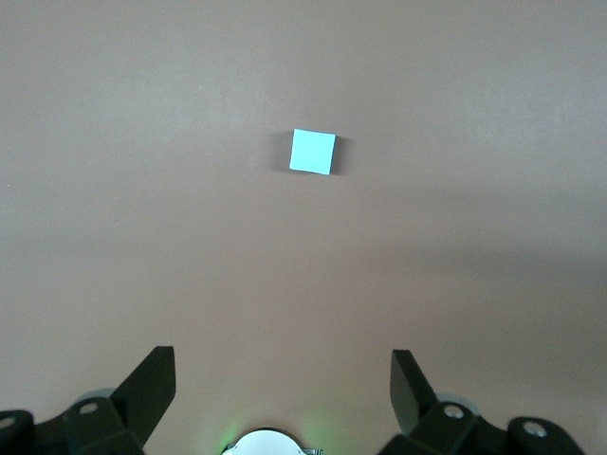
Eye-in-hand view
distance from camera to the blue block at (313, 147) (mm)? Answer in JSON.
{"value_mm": 538}

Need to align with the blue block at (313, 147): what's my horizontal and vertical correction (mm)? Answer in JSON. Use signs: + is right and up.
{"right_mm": 20, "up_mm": 152}

